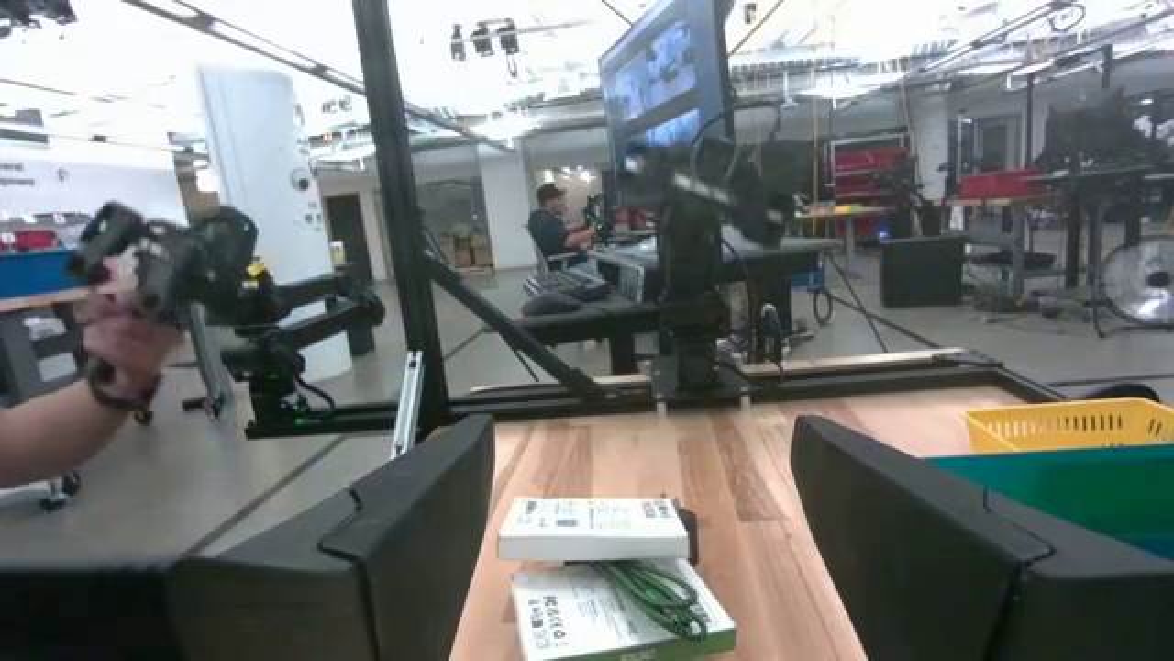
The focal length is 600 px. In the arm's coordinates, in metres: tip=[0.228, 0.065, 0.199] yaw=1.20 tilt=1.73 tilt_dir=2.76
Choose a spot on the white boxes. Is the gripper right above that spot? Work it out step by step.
White boxes: pixel (591, 535)
Spot straight below the gripper: below the image
Gap right in the image: about -0.019 m
Gap up in the image: about 0.223 m
Image right, in the arm's axes = (cos(yaw), sin(yaw)) = (cos(1.20), sin(1.20)) = (0.362, 0.932)
Image up, in the arm's axes = (-sin(yaw), cos(yaw)) = (-0.932, 0.362)
Move = gap right * image right + gap up * image up = -0.019 * (0.362, 0.932) + 0.223 * (-0.932, 0.362) = (-0.215, 0.063) m
Goal = tip + move = (0.228, 0.065) + (-0.215, 0.063) = (0.013, 0.128) m
Distance to move = sqrt((-0.215)^2 + 0.063^2) = 0.224 m
Lined up (within 0.02 m)? 0.224 >= 0.02, so no
